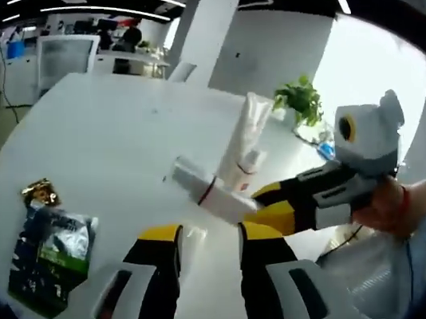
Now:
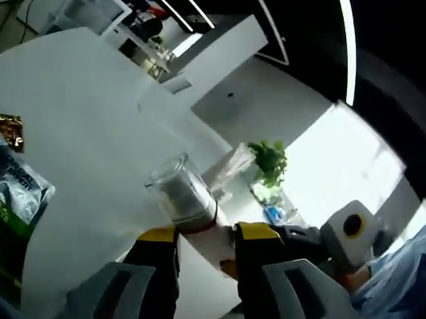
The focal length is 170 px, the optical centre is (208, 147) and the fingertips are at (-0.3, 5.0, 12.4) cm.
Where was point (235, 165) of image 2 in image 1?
[257, 118]
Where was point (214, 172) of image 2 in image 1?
[240, 135]
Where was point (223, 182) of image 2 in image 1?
[254, 140]
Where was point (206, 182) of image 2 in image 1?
[236, 148]
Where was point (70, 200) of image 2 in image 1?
[116, 221]
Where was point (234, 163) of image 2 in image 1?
[254, 117]
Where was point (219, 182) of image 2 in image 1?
[249, 142]
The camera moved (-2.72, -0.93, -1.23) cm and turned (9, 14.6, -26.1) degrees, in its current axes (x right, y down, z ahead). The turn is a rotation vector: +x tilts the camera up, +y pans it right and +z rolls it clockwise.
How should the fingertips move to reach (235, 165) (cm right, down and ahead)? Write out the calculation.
Same point in image 1: (257, 118)
Lens distortion: too large to triangulate
Estimated depth ~ 26.8 cm
Right of the camera = (x - centre x) * depth / focal length = (235 - 208) * 26.8 / 170 = 4.3 cm
Down from the camera = (y - centre y) * depth / focal length = (165 - 147) * 26.8 / 170 = 2.8 cm
From the fingertips = (right, down, depth) - fingertips = (4.3, 2.8, 26.8) - (-0.3, 5.0, 12.4) = (4.6, -2.2, 14.4) cm
Between the fingers? no
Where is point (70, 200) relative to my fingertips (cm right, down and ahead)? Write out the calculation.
Same point in image 1: (116, 221)
Lens distortion: too large to triangulate
Estimated depth ~ 14.8 cm
Right of the camera ~ -16.9 cm
Down from the camera ~ 6.5 cm
From the fingertips = (right, down, depth) - fingertips = (-16.9, 6.5, 14.8) - (-0.3, 5.0, 12.4) = (-16.6, 1.5, 2.4) cm
Between the fingers? no
